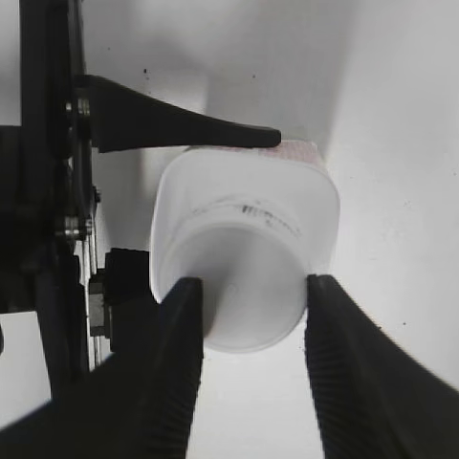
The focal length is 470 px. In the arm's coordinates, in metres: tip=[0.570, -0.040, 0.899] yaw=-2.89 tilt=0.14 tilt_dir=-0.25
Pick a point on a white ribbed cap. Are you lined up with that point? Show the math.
White ribbed cap: pixel (251, 306)
Going straight down, the gripper lands at: (255, 310)
Gap right in the image ≈ 0.000 m
Gap up in the image ≈ 0.002 m
Image right, in the arm's axes = (cos(yaw), sin(yaw)) = (cos(-2.89), sin(-2.89)) = (-0.969, -0.249)
Image up, in the arm's axes = (-sin(yaw), cos(yaw)) = (0.249, -0.969)
Move = gap right * image right + gap up * image up = 0.000 * (-0.969, -0.249) + 0.002 * (0.249, -0.969) = (0.000, -0.002) m
New position = tip + move = (0.570, -0.040) + (0.000, -0.002) = (0.570, -0.042) m
Distance to move = sqrt(0.000^2 + (-0.002)^2) = 0.002 m
Lined up (within 0.02 m)? 0.002 < 0.02, so yes
